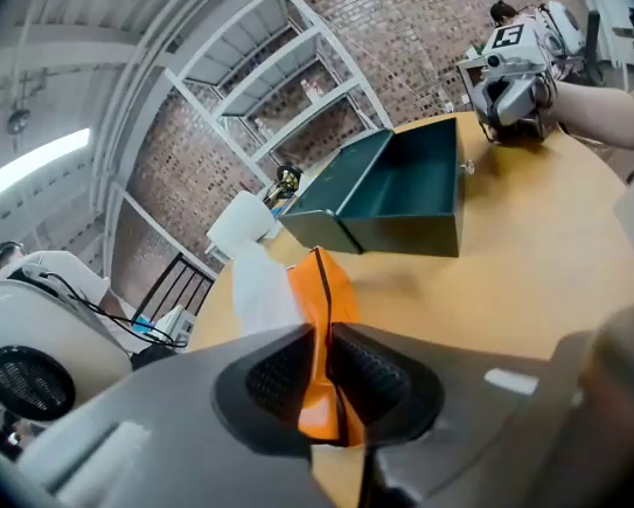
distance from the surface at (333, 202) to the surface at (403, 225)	10.0 centimetres
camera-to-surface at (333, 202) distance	22.1 centimetres
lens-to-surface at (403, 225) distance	15.1 centimetres
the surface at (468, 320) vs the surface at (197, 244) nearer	the surface at (468, 320)
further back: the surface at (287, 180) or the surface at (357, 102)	the surface at (357, 102)
